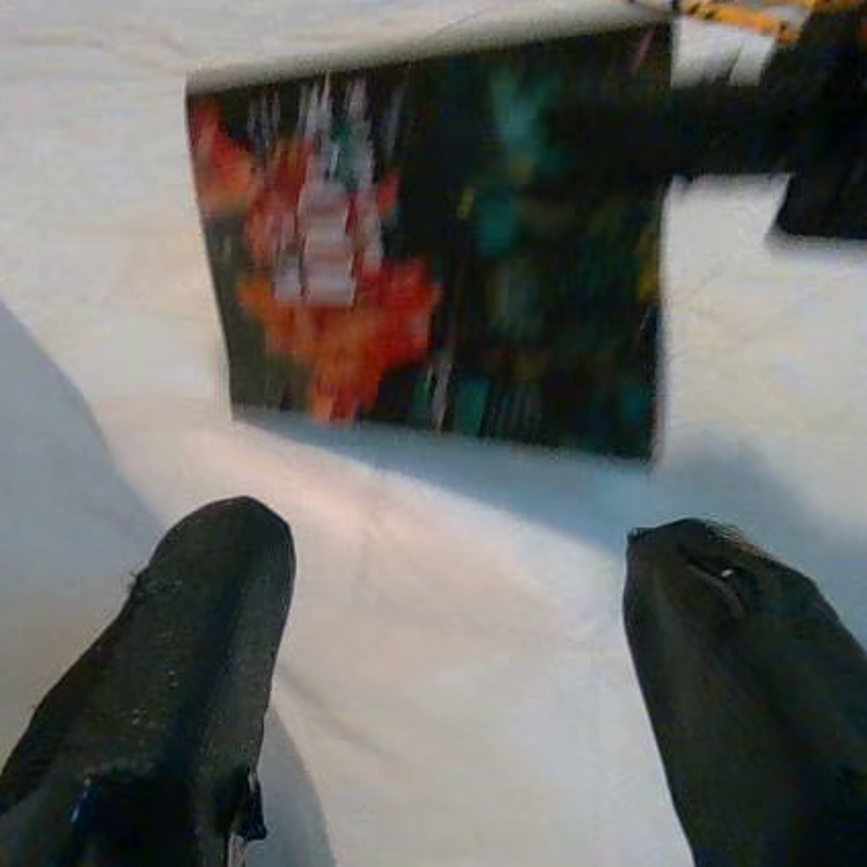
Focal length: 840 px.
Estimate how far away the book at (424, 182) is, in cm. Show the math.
Physical size ≈ 13.8 cm
Opposite edges: (416, 427), (429, 42)
Size in the image = √((429 − 416)² + (427 − 42)²) = 385 px
Depth = focal length × physical size / size in the image = 840 × 13.8 / 385 = 30.1 cm
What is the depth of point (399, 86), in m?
0.282
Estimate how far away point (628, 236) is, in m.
0.264
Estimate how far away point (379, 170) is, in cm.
29.9
